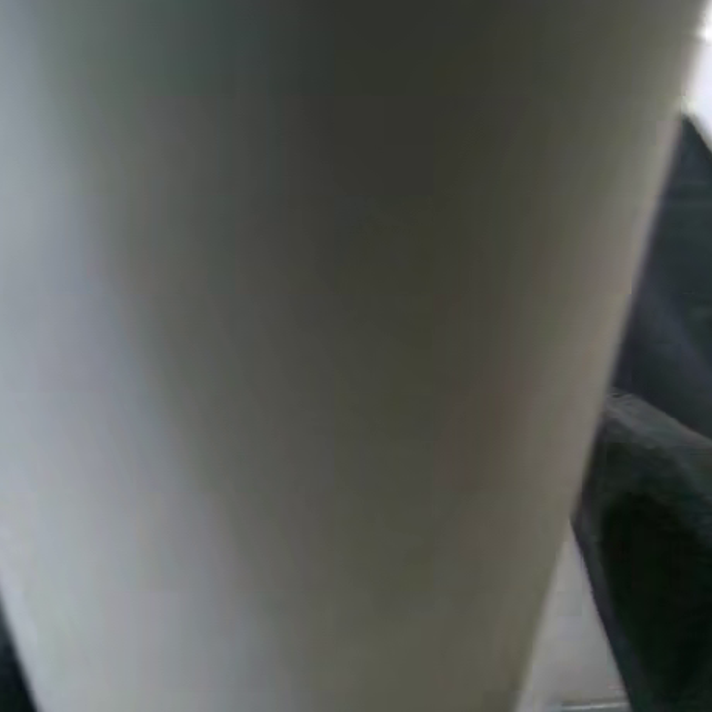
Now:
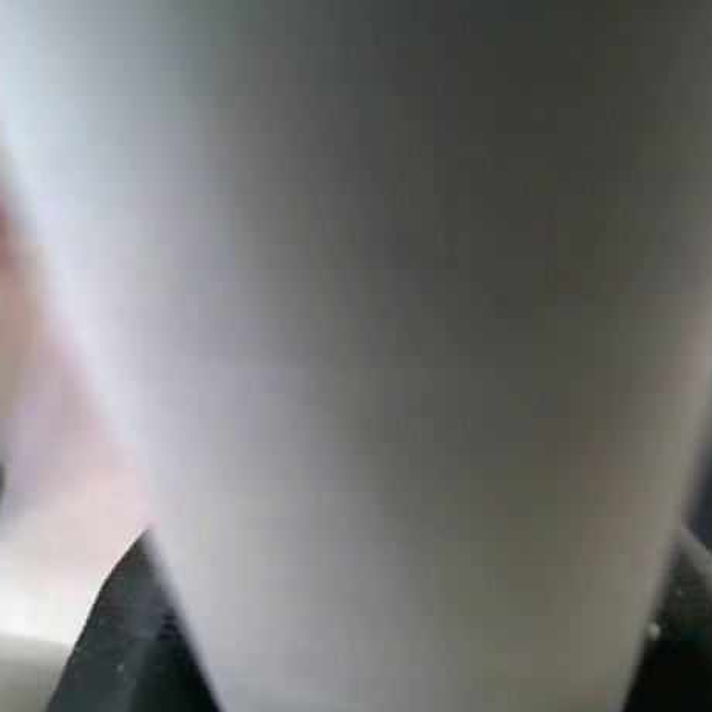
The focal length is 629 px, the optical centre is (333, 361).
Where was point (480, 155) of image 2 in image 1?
out of view
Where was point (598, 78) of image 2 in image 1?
out of view
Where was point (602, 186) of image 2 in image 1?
out of view
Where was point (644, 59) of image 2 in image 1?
out of view
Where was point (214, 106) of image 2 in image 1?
out of view
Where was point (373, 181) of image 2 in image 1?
out of view
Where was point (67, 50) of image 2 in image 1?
out of view
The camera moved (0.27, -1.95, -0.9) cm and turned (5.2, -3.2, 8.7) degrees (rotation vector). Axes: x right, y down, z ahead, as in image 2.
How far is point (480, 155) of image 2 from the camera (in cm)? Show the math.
Match in image 1: out of view, so can't triangulate
Depth by eye ≈ 4.4 cm
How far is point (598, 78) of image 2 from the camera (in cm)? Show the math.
Match in image 1: out of view, so can't triangulate
Depth by eye ≈ 4.2 cm
